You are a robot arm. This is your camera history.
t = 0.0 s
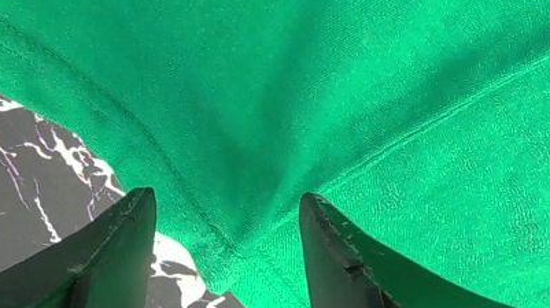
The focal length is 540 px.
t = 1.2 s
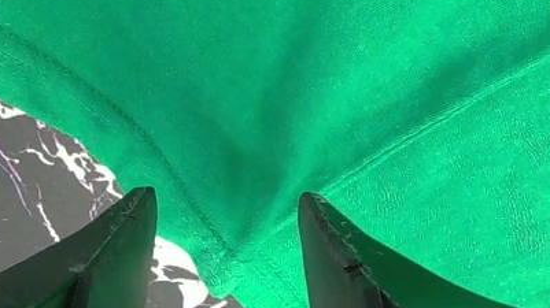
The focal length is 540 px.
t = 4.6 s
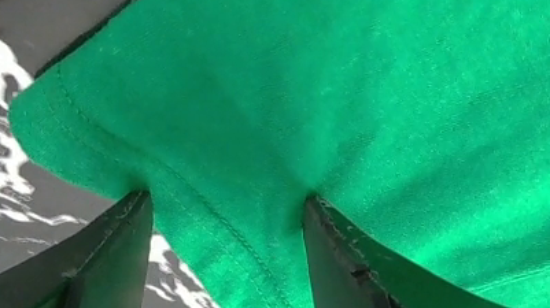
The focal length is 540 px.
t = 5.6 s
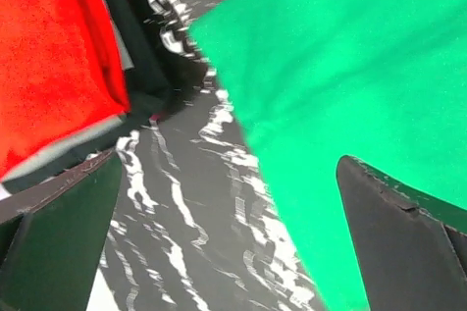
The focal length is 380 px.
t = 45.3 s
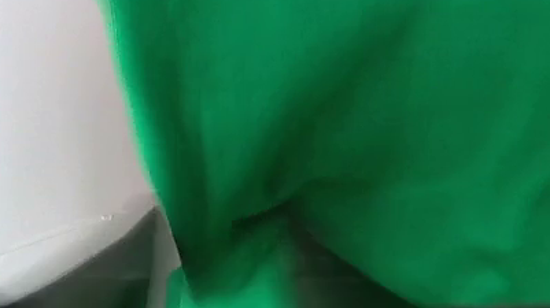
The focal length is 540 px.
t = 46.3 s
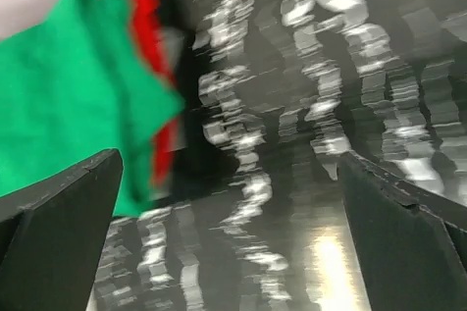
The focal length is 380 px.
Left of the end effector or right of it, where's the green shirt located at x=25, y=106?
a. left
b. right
a. left
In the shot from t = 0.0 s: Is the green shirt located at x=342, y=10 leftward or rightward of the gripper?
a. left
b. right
b. right
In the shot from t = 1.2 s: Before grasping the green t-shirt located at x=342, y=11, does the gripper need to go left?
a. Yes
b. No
b. No
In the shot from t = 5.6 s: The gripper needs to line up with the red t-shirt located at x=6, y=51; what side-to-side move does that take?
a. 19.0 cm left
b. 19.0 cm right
a. 19.0 cm left
